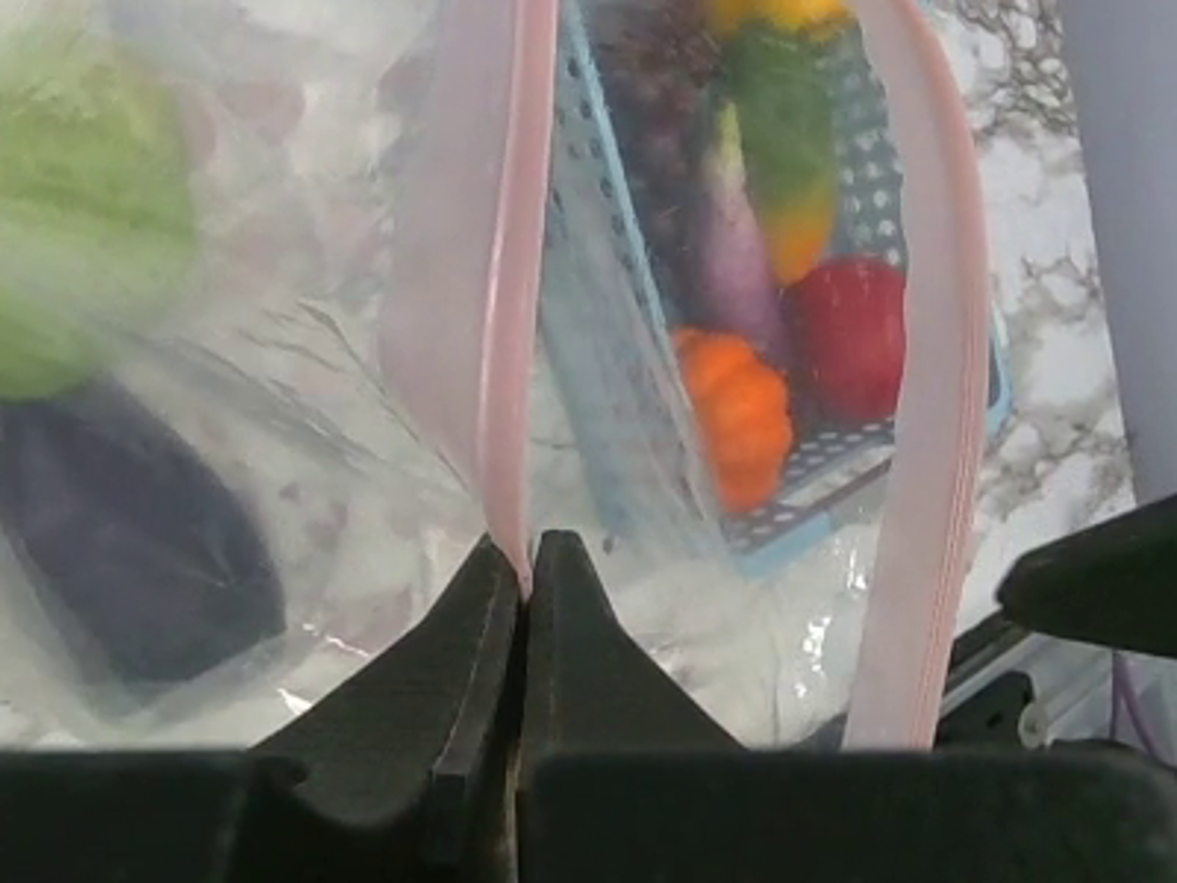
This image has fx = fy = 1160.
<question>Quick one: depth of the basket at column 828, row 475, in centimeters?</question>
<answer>Around 51.2 cm</answer>
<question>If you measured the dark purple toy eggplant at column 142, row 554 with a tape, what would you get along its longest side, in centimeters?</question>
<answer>Around 10.4 cm</answer>
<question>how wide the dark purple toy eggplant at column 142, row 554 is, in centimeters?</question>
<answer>Around 6.2 cm</answer>
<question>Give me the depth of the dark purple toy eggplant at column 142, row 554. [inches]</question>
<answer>Around 14.9 in</answer>
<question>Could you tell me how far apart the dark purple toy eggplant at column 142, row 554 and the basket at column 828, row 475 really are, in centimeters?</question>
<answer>Around 28.7 cm</answer>
